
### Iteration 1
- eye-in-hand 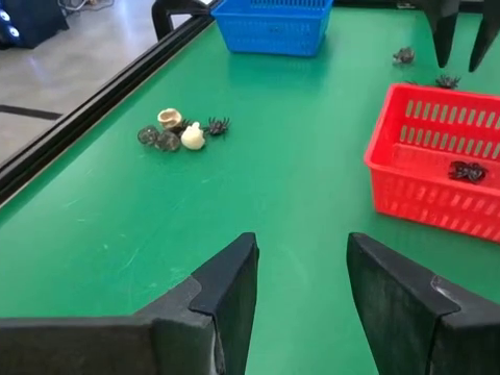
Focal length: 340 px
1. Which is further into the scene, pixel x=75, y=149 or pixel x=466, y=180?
pixel x=75, y=149
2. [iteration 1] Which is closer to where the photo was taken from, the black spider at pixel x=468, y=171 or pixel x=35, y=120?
black spider at pixel x=468, y=171
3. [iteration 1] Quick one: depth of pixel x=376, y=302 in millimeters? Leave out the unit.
81

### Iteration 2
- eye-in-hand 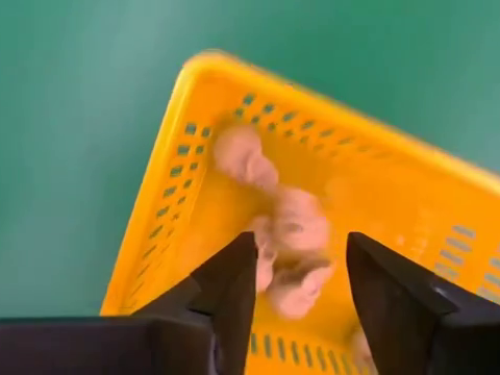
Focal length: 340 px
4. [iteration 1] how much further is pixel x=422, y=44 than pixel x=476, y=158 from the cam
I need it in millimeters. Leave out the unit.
165
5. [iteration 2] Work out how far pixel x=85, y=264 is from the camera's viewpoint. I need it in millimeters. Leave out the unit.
127

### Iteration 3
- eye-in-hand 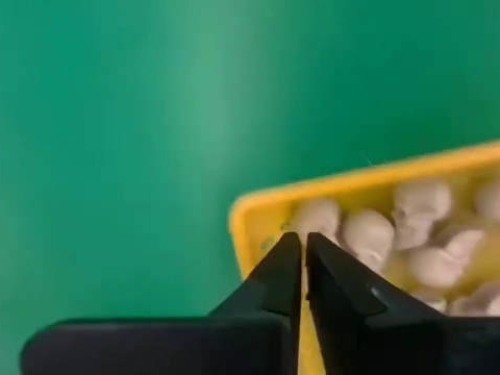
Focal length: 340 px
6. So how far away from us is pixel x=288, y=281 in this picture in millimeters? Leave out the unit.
72
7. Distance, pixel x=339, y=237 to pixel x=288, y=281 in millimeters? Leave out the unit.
59
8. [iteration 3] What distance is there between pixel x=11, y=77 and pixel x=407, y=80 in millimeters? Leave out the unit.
147
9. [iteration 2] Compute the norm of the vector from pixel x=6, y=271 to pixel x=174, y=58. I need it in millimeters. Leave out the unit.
95
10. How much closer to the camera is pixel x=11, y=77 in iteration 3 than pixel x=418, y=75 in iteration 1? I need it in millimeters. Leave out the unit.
256
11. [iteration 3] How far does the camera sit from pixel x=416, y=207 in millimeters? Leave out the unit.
119
